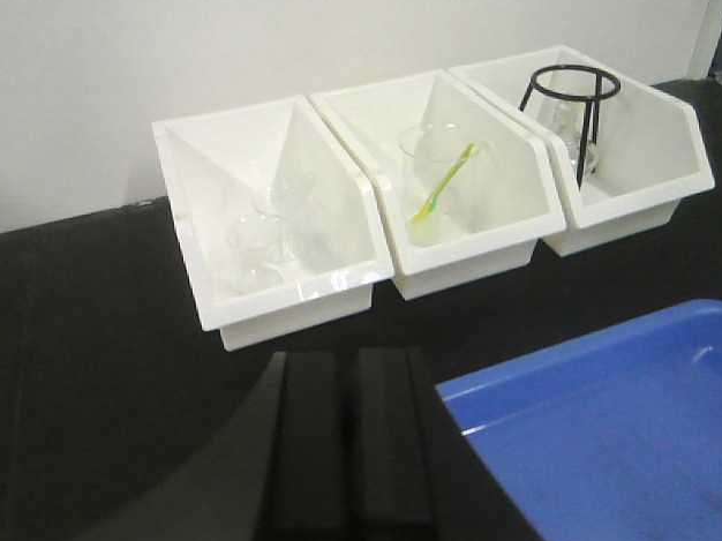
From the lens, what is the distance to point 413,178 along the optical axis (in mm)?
523

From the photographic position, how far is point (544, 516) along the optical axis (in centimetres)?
36.6

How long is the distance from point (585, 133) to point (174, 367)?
419mm

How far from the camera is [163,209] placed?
2.119 ft

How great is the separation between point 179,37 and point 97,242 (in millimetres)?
230

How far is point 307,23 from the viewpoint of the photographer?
0.601 metres

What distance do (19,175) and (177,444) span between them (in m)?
0.361

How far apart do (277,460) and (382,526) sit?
19 millimetres

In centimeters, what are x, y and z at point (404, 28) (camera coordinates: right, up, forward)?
(4.9, 27.8, 64.5)

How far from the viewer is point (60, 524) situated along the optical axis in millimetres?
371

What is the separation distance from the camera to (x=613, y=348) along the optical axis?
1.396ft

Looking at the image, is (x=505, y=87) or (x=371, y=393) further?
(x=505, y=87)

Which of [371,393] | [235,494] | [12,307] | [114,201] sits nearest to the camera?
[235,494]

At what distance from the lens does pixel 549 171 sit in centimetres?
49.0

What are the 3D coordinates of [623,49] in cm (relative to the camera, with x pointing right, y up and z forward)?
(35.8, 30.3, 78.1)

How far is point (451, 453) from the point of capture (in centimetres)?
8.4

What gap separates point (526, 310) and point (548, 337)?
33mm

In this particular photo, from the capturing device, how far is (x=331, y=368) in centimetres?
10.6

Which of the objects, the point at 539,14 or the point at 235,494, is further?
the point at 539,14

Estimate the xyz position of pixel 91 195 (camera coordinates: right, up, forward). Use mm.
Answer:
(-300, 84, 627)

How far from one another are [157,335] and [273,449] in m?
0.445

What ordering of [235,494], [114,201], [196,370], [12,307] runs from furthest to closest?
[114,201], [12,307], [196,370], [235,494]

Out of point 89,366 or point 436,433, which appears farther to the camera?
point 89,366
